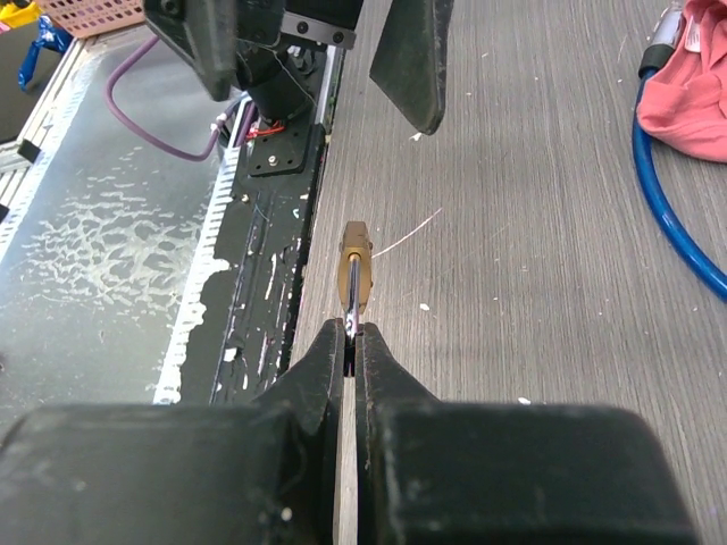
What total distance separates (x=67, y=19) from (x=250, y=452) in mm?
1044

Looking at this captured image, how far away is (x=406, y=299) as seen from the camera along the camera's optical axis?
0.38 meters

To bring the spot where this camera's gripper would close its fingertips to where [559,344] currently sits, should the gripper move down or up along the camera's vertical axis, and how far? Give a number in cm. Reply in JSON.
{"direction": "down", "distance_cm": 3.0}

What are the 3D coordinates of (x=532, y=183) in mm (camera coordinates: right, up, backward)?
(152, 82, -386)

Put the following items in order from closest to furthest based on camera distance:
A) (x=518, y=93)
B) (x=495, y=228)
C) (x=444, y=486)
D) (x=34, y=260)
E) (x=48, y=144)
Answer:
1. (x=444, y=486)
2. (x=495, y=228)
3. (x=518, y=93)
4. (x=34, y=260)
5. (x=48, y=144)

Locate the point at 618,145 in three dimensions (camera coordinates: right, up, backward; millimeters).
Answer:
(221, 111, -373)

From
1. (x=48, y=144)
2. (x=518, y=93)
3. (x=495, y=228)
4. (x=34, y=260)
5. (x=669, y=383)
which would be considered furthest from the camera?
(x=48, y=144)

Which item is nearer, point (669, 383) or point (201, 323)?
point (669, 383)

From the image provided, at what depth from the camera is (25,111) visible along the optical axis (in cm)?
81.3

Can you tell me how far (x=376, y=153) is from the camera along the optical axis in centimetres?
46.3

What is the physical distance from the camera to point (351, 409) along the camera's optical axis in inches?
13.81

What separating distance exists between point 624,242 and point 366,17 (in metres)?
0.44

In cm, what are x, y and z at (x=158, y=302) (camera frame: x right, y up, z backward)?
(-21.0, -2.6, -47.0)

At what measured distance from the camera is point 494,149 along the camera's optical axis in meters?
0.41

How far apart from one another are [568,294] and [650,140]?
0.15m

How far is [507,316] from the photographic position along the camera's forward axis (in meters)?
0.34

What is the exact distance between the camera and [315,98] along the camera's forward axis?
52.5cm

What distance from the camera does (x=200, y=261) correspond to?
47.5cm

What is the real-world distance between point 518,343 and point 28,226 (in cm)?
65.9

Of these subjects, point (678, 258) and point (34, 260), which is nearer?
point (678, 258)

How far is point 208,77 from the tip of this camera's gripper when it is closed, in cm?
9.9

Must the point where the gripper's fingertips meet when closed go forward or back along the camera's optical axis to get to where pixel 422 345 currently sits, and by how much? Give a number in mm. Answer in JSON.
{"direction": "forward", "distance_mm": 205}

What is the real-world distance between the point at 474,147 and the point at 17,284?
581 mm

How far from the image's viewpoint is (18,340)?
517mm

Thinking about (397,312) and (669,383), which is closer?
(669,383)

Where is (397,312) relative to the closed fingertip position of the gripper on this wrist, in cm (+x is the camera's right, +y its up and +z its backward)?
(3.5, -1.2, -22.5)

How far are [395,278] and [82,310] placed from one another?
368mm
